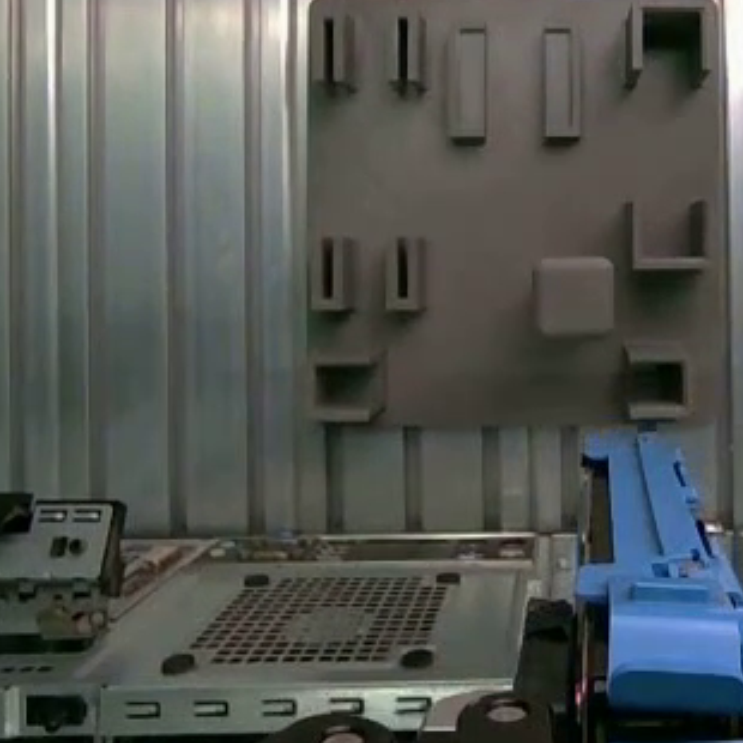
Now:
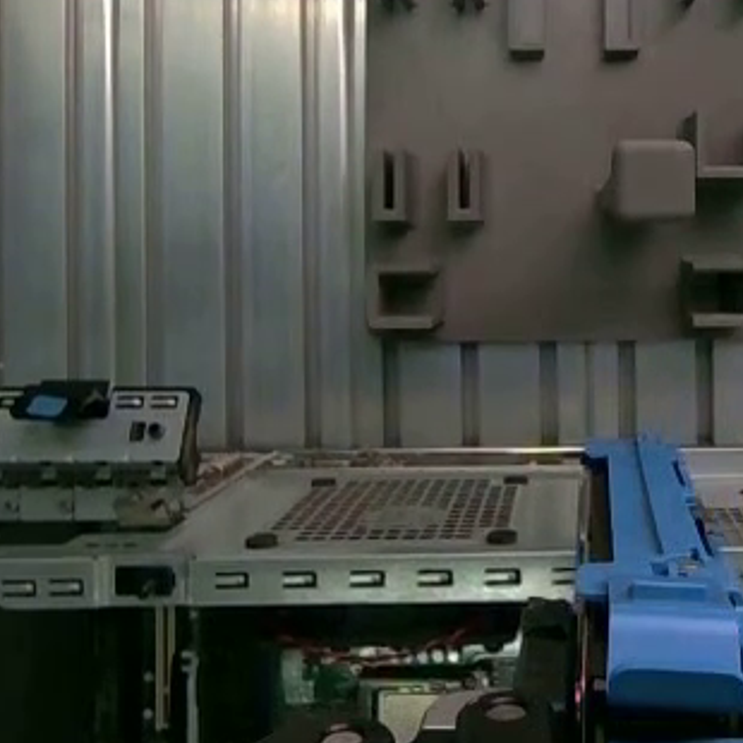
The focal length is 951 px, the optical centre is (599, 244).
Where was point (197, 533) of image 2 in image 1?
[120, 648]
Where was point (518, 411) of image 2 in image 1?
[461, 492]
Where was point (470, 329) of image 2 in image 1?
[412, 416]
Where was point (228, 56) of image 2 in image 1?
[172, 136]
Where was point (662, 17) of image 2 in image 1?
[604, 102]
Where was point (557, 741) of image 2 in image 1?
on the gripper
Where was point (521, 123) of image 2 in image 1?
[462, 208]
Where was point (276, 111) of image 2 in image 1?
[219, 195]
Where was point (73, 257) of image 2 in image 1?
[16, 341]
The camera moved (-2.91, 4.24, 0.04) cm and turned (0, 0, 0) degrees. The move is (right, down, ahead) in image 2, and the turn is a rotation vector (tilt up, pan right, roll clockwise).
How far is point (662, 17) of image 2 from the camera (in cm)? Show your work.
In image 1: (604, 102)
Lens distortion: small
Without the rotation = (604, 102) rotated by (0, 0, 0) degrees = (604, 102)
Parallax in y = 102 − 17 = 85 px
Pixels from centre = 102 − 244 = -142 px
Depth = (focal length × move down − pixels from centre × move ahead) ÷ parallax = (951 × 4.24 − (-142) × 0.04) ÷ 85 = (4032.24 − (-5.68)) ÷ 85 = 4037.92 ÷ 85 = 47.5 cm
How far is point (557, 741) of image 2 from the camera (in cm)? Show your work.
In image 1: it moves with the camera, so can't triangulate
Depth ≈ 10.8 cm
